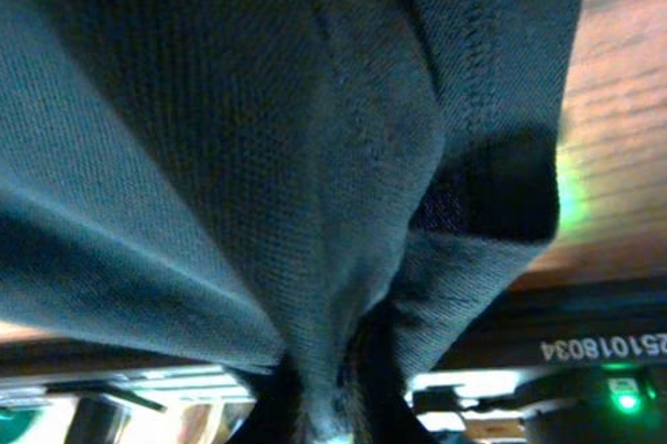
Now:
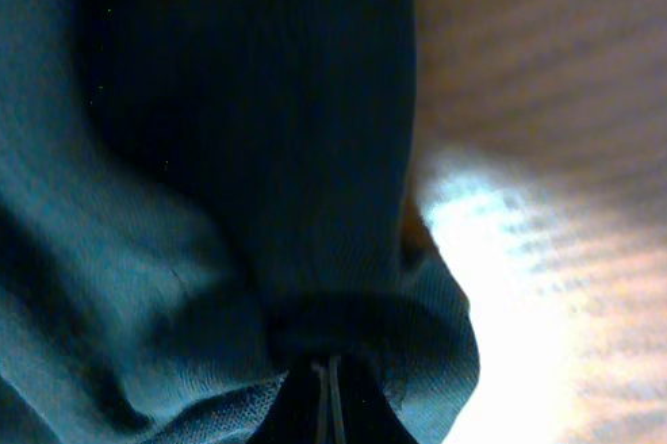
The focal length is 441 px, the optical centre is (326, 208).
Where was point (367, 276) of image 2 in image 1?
moved
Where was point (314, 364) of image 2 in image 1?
on the gripper
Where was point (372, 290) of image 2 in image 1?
moved
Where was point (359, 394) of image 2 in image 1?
on the gripper
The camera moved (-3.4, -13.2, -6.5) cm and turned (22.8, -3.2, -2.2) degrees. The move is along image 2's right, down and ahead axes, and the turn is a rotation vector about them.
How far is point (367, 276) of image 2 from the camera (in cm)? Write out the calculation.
Match in image 1: it moved, so can't triangulate
Depth by eye ≈ 8.3 cm
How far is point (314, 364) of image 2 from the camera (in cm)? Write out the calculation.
Match in image 1: it moves with the camera, so can't triangulate
Depth by eye ≈ 7.7 cm
